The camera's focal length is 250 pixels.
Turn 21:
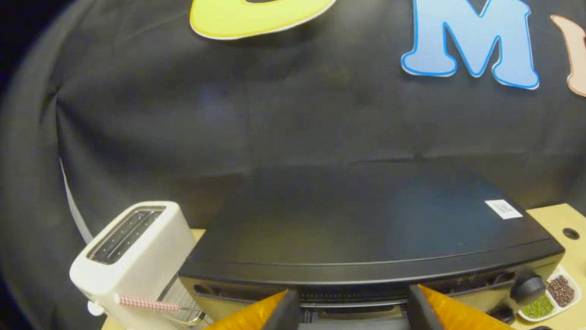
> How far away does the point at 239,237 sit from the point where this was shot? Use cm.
roughly 21 cm
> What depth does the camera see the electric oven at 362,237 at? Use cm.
roughly 18 cm
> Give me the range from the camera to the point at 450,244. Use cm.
roughly 15 cm
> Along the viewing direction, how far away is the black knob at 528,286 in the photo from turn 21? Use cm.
roughly 11 cm
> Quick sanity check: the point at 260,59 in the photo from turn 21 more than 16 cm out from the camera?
yes
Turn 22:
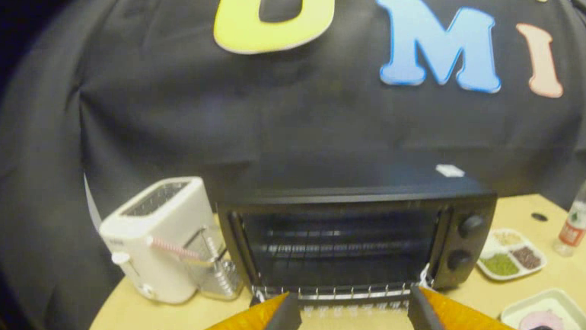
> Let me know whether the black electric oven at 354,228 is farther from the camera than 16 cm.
yes
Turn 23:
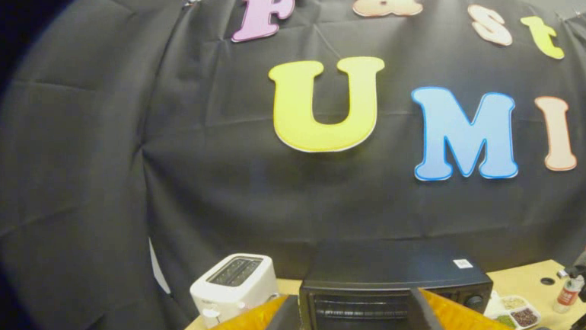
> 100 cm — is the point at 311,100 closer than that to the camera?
yes
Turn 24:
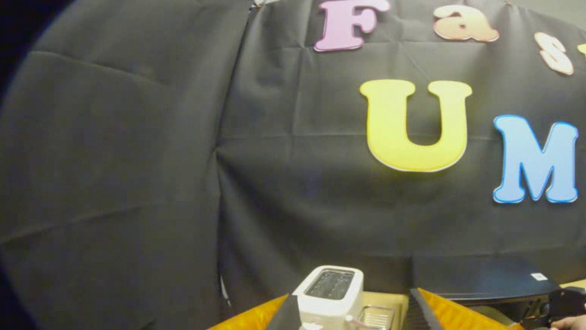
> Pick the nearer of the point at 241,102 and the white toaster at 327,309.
the white toaster at 327,309
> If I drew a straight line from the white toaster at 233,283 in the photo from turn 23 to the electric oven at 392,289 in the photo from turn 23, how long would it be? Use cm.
roughly 33 cm
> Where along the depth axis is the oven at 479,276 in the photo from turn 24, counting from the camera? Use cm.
roughly 35 cm
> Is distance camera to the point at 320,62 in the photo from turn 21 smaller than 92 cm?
yes
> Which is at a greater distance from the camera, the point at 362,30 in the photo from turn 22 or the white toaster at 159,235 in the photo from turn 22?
the point at 362,30 in the photo from turn 22
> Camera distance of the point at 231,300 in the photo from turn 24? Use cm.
roughly 91 cm
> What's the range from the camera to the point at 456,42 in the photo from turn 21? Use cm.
roughly 34 cm
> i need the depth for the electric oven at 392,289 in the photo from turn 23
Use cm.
roughly 33 cm
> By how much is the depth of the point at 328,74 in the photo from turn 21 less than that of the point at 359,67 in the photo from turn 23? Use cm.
26 cm
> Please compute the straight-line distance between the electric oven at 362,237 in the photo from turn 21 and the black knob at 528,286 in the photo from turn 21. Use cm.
roughly 17 cm
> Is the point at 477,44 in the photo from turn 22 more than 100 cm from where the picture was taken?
no
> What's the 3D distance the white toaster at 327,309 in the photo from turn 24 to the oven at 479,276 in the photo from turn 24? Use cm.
roughly 34 cm
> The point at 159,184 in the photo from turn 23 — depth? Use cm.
roughly 83 cm
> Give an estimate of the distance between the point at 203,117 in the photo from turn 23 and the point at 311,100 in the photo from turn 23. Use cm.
roughly 37 cm
